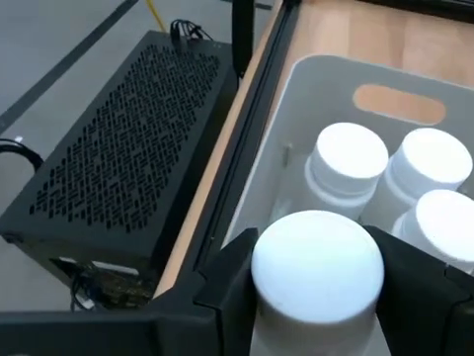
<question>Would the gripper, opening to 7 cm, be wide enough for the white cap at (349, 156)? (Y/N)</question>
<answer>Y</answer>
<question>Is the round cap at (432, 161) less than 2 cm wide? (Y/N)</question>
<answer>N</answer>
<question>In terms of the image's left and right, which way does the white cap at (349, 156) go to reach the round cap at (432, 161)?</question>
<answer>right</answer>
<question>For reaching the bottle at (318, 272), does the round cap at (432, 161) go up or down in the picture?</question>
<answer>down</answer>
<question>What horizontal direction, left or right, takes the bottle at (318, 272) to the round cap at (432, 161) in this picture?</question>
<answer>right</answer>
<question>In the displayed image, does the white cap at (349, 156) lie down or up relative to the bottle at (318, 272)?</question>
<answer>up</answer>
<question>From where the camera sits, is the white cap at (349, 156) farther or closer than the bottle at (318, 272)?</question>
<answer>farther</answer>
